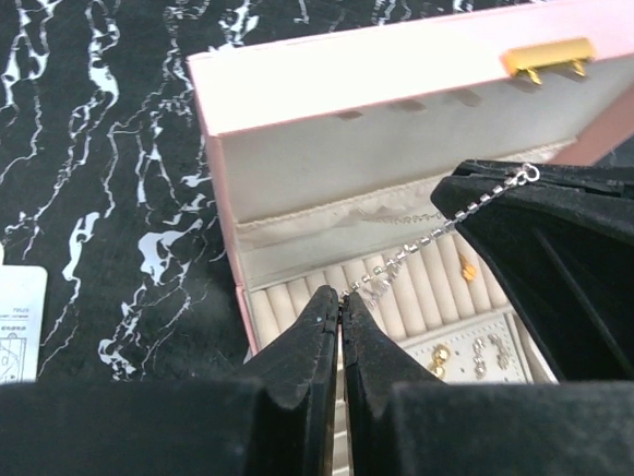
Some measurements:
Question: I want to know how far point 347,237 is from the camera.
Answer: 29.5 cm.

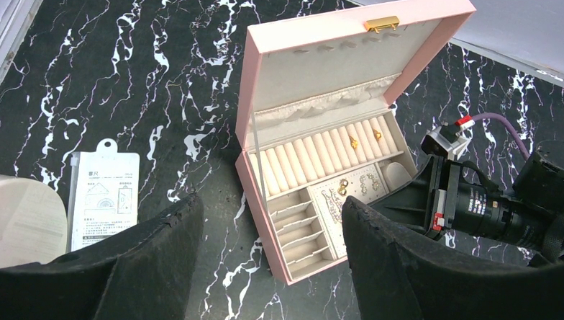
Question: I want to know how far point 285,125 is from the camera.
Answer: 40.6 cm.

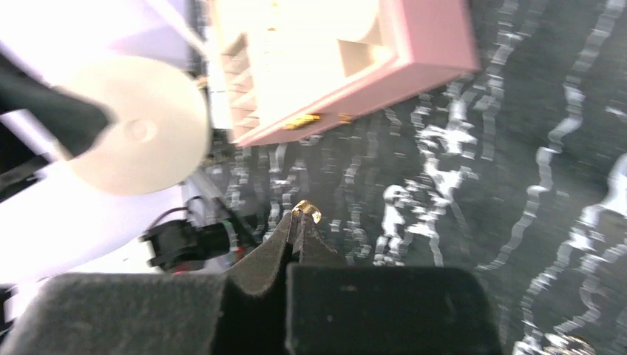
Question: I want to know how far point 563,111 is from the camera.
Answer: 18.2 cm.

